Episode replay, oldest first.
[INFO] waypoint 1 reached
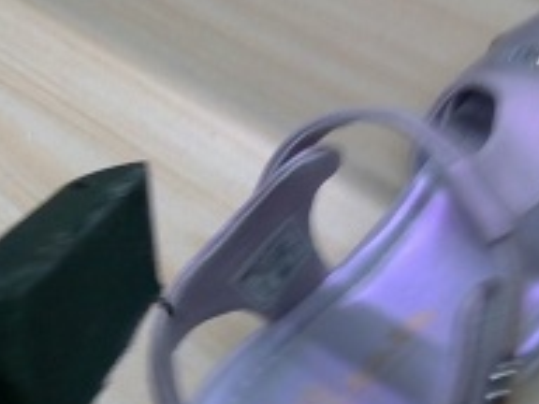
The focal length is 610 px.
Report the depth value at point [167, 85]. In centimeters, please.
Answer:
21.2
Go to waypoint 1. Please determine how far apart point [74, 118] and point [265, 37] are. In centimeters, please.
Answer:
7.0
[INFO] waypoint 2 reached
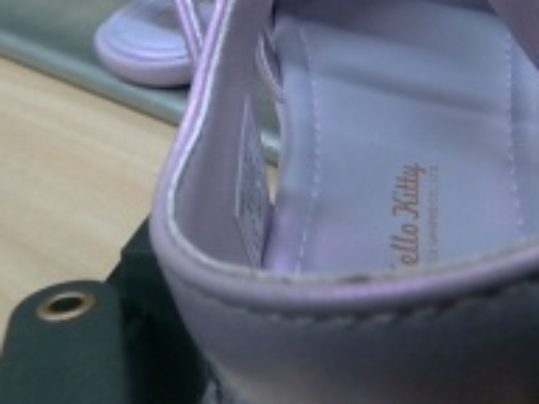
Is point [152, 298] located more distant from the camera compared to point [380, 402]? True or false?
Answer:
True
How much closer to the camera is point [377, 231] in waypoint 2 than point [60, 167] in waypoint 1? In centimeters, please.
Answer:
9.9
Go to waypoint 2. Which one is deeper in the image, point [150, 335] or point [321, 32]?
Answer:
point [321, 32]
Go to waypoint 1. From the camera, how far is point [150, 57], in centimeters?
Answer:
22.0
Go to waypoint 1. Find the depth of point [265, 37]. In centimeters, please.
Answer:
21.8
